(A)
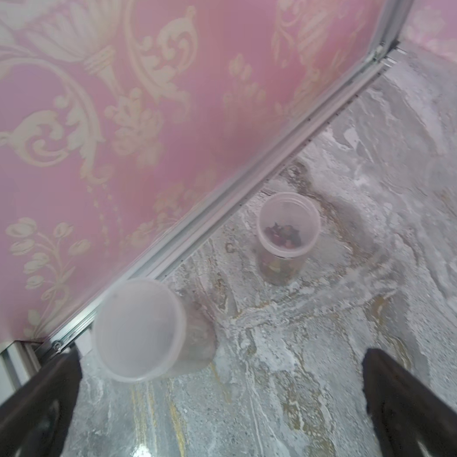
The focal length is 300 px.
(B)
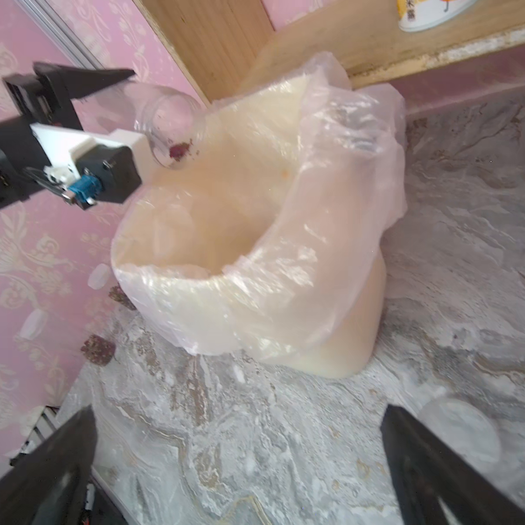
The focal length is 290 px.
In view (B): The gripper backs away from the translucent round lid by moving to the left.
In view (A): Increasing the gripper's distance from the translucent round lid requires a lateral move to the right.
